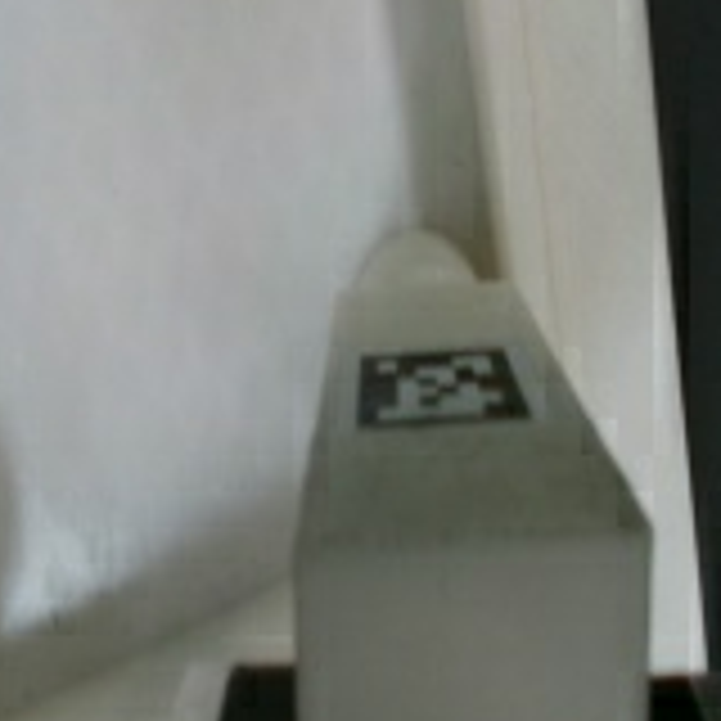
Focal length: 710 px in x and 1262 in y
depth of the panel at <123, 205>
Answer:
14.8 centimetres
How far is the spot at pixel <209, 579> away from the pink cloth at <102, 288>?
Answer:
pink cloth not found
